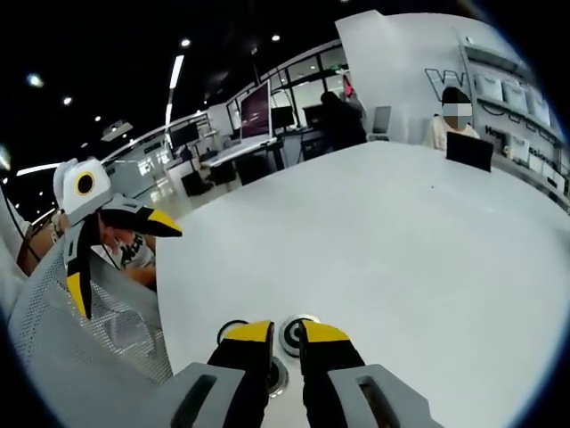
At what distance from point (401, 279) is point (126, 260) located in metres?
0.82

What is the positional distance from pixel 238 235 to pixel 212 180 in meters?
3.54

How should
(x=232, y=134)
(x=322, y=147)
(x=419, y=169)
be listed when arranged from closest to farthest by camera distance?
(x=419, y=169) → (x=322, y=147) → (x=232, y=134)

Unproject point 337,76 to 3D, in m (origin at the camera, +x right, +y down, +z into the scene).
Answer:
(0.892, -2.680, 2.469)

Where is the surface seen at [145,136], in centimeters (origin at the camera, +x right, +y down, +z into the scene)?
(-380.1, -242.6, 357.5)

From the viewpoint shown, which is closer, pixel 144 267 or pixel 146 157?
pixel 144 267

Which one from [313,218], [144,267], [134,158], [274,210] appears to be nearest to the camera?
[313,218]

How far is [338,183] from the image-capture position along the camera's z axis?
0.47 meters

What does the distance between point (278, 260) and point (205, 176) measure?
12.057 ft

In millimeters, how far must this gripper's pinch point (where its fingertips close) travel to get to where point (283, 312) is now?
71

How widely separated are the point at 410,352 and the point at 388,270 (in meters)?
0.11

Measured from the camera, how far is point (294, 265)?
9.78 inches

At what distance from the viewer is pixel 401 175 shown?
44.6 centimetres

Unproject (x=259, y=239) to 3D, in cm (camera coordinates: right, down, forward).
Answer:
(-4.6, 2.1, 31.8)

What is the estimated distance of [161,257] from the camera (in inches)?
13.10

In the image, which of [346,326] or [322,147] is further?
[322,147]

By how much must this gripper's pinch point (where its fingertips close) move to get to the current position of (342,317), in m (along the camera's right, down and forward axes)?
(0.052, 0.029, 0.043)

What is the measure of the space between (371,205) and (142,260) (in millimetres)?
829

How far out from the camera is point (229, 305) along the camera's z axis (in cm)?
20.8

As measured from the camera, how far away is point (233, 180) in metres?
3.31

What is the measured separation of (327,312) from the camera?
178 millimetres

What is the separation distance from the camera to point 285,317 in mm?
182

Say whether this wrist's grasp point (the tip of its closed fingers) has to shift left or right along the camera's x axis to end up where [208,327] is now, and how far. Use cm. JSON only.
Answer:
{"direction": "left", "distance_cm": 9.4}

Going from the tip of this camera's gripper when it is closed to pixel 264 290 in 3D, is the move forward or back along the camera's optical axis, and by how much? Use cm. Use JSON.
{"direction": "forward", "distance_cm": 9.5}

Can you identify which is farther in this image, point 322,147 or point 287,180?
point 322,147

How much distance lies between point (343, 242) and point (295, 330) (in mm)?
155

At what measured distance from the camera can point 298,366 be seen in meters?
0.13
